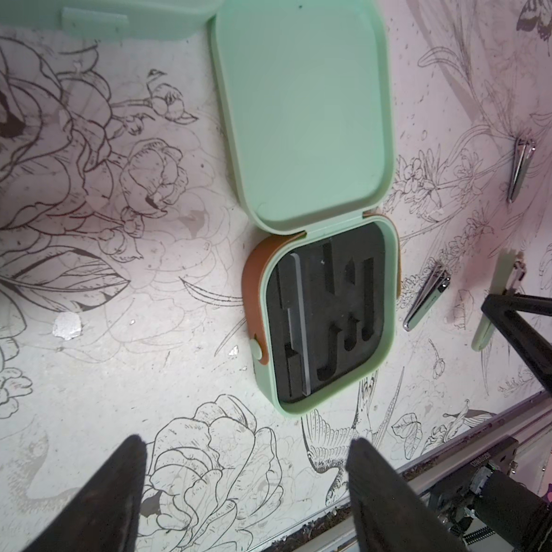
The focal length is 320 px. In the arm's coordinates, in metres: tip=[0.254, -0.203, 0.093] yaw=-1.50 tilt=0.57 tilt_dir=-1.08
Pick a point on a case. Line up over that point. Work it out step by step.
Case: pixel (300, 53)
Going straight down, the gripper lands at: (169, 346)
Gap right in the picture ≈ 0.074 m
Gap up in the picture ≈ 0.135 m
Picture right, in the arm's axes = (cos(yaw), sin(yaw)) = (cos(-1.50), sin(-1.50)) = (0.071, -0.997)
Picture up, in the arm's axes = (-sin(yaw), cos(yaw)) = (0.997, 0.071)
Move = gap right · picture right + gap up · picture up = 0.074 · (0.071, -0.997) + 0.135 · (0.997, 0.071) = (0.140, -0.064) m
New position = tip + move = (0.254, -0.203) + (0.140, -0.064) = (0.394, -0.267) m
Distance to move = √(0.140² + (-0.064)²) = 0.154 m
Lined up to begin with (within 0.02 m)? 0.154 ≥ 0.02, so no
